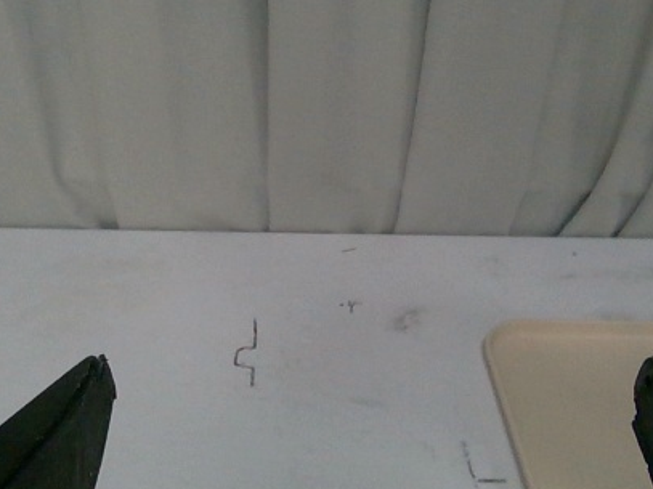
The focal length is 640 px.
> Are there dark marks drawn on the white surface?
Yes, there are
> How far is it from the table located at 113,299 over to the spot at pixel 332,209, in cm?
Estimated: 20.9 cm.
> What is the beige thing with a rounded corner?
A shallow tray
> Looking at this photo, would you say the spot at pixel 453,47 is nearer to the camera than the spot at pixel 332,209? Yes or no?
yes
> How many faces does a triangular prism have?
Five
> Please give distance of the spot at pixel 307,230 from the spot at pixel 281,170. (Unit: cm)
The distance is about 7.6 cm.
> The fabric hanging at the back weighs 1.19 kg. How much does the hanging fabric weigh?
1.19 kg
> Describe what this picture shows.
A white tabletop with a few dark pen marks and a beige tray at the right sits in front of a pale hanging curtain, with black gripper fingers at the edges.
